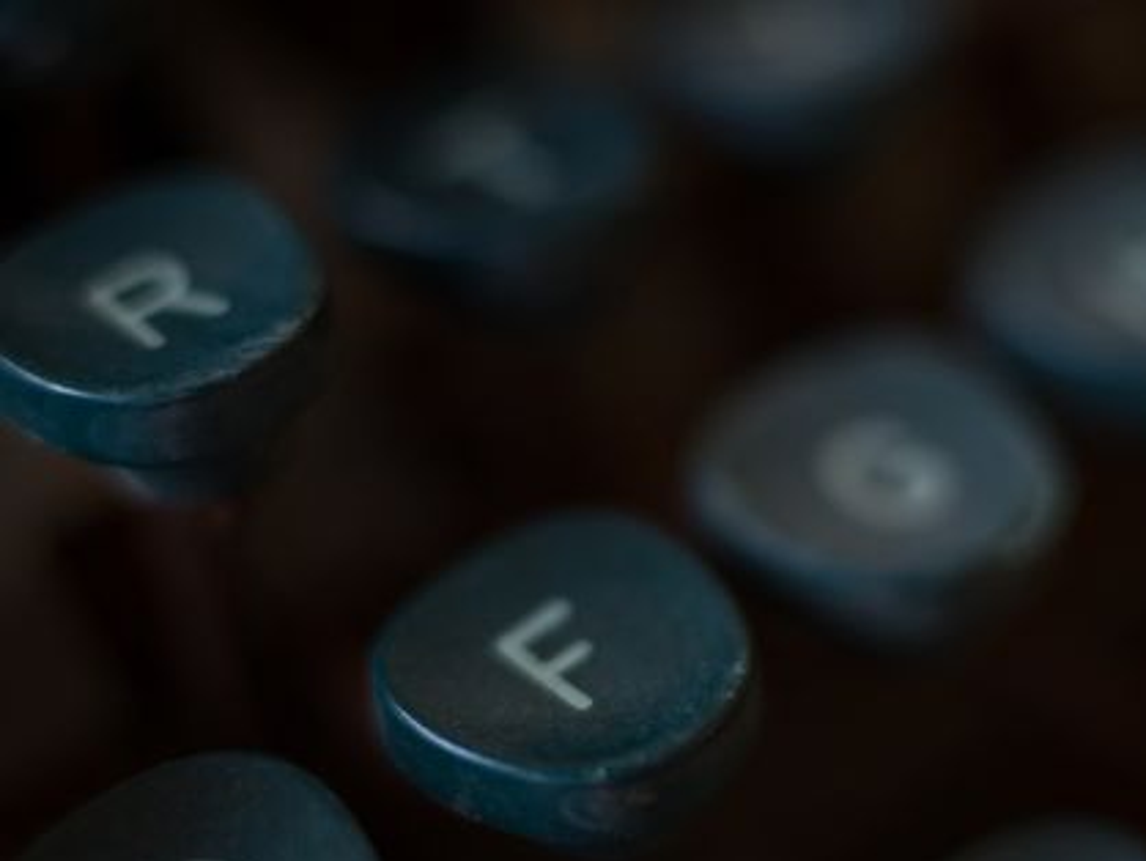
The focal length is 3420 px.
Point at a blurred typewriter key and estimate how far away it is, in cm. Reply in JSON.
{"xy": [568, 684], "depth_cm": 12.6}
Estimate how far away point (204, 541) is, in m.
0.143
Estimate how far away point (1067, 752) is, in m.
0.166
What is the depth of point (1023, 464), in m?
0.144
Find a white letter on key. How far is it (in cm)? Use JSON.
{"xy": [146, 297], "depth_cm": 12.9}
